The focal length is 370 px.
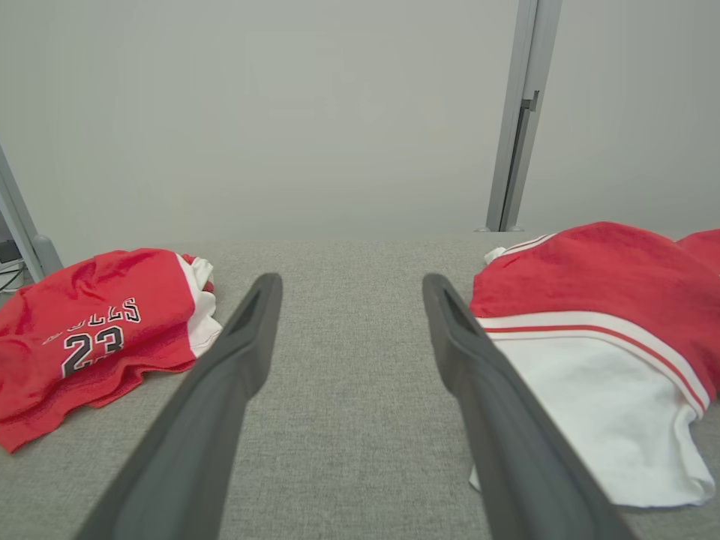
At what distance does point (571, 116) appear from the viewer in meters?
0.64

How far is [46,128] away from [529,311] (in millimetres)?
876

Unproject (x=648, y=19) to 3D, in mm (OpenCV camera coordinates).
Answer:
(472, -410, 561)

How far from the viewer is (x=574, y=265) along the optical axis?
0.25 m

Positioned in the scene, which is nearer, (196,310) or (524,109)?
(196,310)

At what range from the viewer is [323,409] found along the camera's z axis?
0.746 feet

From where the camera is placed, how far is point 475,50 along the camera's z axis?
59.4 cm

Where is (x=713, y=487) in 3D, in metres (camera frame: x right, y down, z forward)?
(0.175, 0.108, 0.172)

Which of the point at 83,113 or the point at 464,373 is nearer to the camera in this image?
the point at 464,373

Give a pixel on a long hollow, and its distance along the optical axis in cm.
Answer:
[451,319], 8.8 cm

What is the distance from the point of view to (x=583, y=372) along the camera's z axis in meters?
0.20

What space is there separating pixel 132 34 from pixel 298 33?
280 millimetres

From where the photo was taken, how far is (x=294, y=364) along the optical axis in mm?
259

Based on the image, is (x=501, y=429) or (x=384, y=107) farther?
(x=384, y=107)

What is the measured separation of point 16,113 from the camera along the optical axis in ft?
2.15

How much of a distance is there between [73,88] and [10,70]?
11.4 cm

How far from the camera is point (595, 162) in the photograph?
68.4cm

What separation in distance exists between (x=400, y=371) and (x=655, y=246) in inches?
7.24
